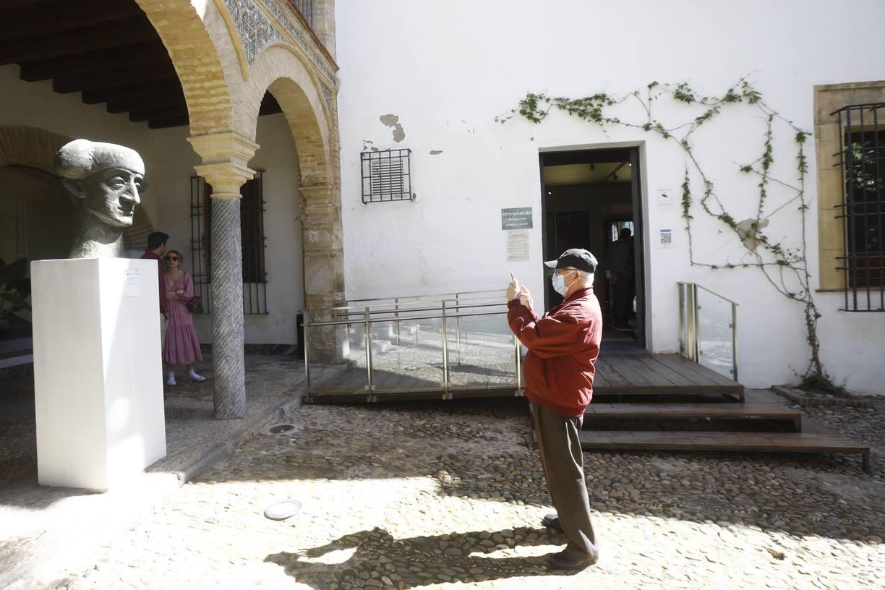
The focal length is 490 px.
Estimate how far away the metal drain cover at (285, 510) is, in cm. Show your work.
Endpoints: (263, 513), (301, 507)
True span ≈ 22.3 cm
Span in pixels = √((301 − 263)² + (513 − 507)²) = 38 px
Distance = focal length × true span ÷ span in pixels = 490 × 22.3 ÷ 38 = 287.6 cm
